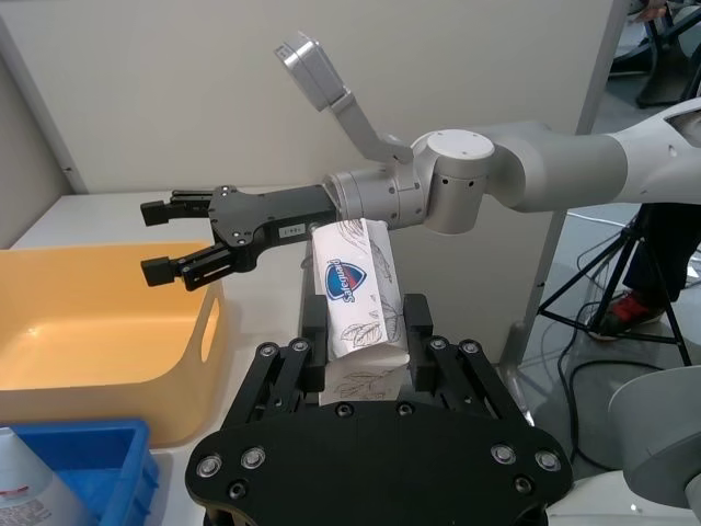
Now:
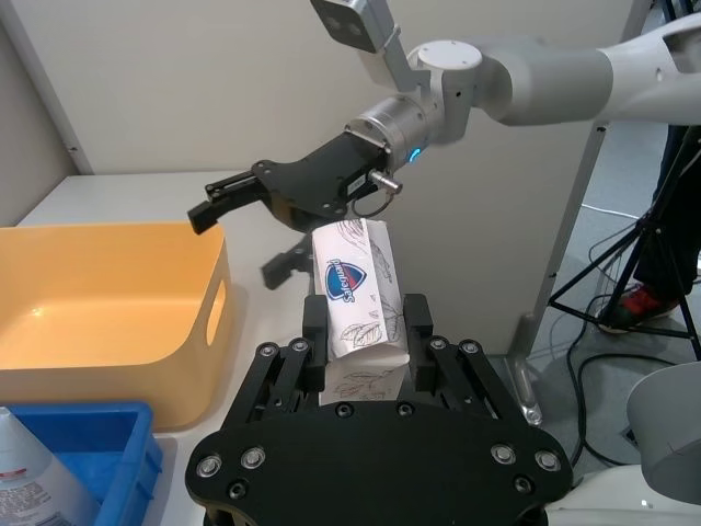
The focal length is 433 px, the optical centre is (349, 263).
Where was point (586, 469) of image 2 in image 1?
[579, 475]
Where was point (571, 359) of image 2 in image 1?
[562, 367]
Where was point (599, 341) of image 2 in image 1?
[590, 348]
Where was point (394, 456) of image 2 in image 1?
on the gripper
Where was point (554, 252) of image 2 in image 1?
[542, 262]
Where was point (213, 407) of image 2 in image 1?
[207, 422]
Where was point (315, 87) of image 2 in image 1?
[305, 106]
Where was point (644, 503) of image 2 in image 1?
[633, 508]
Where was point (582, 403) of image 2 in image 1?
[574, 410]
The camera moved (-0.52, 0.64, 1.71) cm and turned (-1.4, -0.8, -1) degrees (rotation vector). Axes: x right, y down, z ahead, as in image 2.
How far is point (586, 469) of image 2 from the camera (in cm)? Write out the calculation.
Same point in image 1: (579, 475)
Lens distortion: small
Without the rotation = (579, 475) rotated by (1.4, 0.8, 1) degrees = (580, 468)
Disparity in x = 580 - 586 = -6 px, too small to triangulate
Depth by eye ≈ 110.6 cm
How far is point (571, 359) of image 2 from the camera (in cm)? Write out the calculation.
Same point in image 1: (562, 367)
Lens distortion: small
Without the rotation = (562, 367) rotated by (1.4, 0.8, 1) degrees = (567, 360)
Disparity in x = 567 - 571 = -4 px, too small to triangulate
Depth by eye ≈ 138.6 cm
